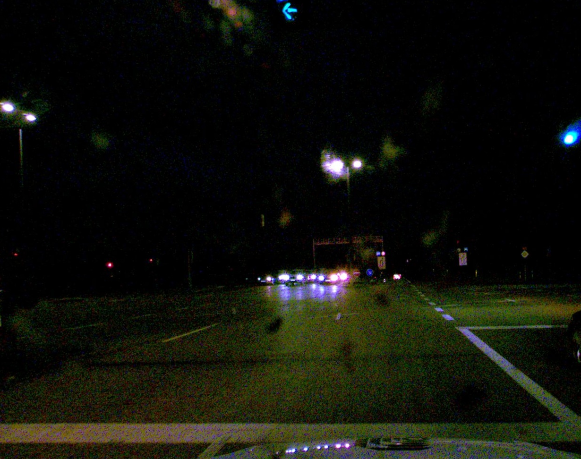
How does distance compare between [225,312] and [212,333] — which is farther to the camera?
[225,312]

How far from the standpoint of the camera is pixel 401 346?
8.59 meters

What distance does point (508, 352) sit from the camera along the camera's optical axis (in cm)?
744

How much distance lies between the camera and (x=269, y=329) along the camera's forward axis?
12348 mm

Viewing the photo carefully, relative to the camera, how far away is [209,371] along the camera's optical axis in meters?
7.38

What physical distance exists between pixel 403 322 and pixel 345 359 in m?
5.34

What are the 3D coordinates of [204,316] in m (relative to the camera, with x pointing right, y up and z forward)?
(-3.00, -3.12, 17.39)

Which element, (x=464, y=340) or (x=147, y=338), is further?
(x=147, y=338)

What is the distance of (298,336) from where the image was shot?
10838 millimetres

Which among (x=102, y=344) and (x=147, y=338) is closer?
(x=102, y=344)

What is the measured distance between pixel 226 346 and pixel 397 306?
1022cm

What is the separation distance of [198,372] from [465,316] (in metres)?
9.22

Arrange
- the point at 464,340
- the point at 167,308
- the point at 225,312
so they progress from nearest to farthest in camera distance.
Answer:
the point at 464,340 → the point at 225,312 → the point at 167,308

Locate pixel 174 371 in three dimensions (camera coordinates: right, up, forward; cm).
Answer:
(-178, -221, 758)

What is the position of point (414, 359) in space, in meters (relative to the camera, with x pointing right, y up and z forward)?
(2.09, -2.17, 7.43)

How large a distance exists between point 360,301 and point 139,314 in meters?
9.53

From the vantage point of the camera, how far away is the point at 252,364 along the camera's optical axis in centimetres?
779

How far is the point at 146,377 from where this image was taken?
7.32m

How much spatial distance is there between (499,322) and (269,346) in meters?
6.53

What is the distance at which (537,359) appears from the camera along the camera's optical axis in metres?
6.76

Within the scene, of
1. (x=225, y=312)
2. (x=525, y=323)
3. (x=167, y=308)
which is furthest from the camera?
(x=167, y=308)

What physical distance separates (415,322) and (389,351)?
15.7 feet

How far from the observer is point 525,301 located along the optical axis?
18673 millimetres
